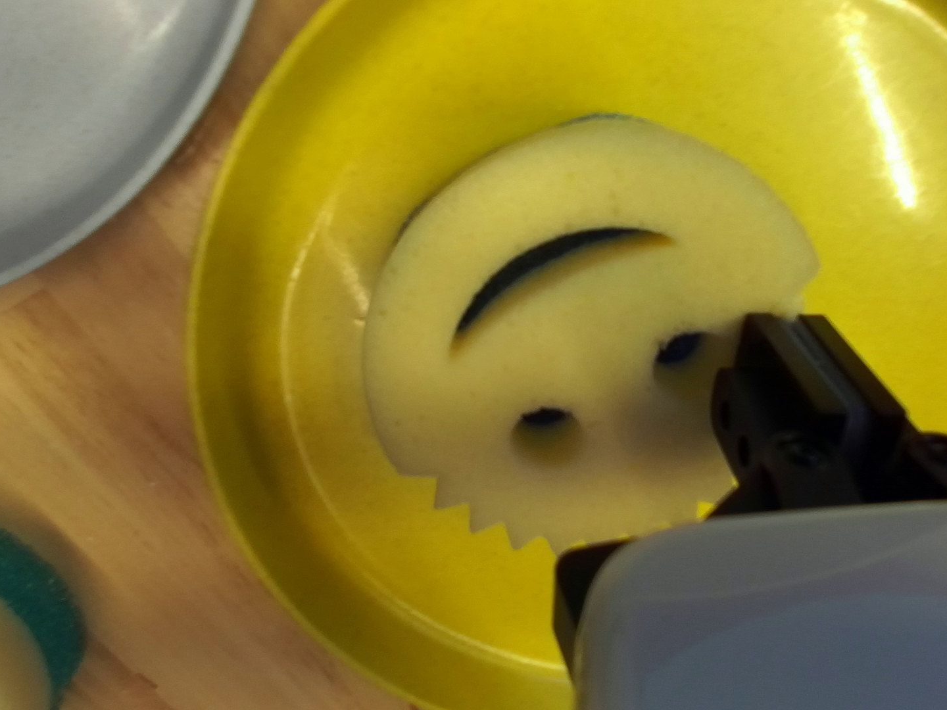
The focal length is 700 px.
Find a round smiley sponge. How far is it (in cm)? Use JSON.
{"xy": [582, 309], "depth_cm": 14.7}
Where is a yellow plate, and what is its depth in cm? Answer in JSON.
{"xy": [923, 80], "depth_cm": 17.1}
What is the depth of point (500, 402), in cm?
15.6
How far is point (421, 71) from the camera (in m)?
0.162
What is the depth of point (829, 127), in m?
0.174
